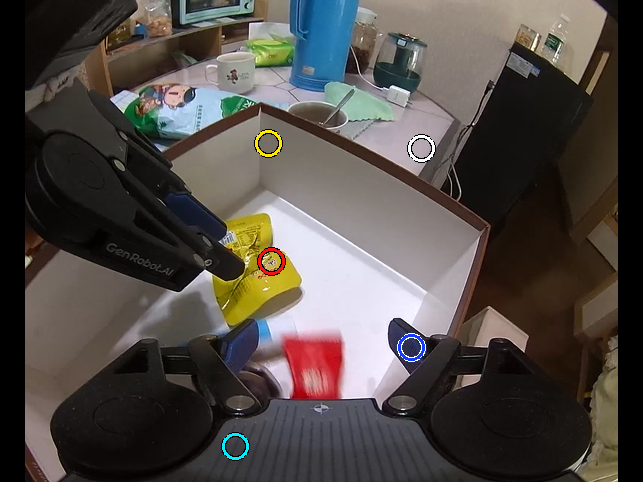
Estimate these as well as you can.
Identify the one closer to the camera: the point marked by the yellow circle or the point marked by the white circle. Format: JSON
{"value": "point marked by the yellow circle"}

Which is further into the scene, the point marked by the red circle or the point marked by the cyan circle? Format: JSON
{"value": "point marked by the red circle"}

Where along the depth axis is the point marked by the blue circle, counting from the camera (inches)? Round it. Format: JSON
{"value_in": 4}

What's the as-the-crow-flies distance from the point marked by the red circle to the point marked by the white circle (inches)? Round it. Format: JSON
{"value_in": 15}

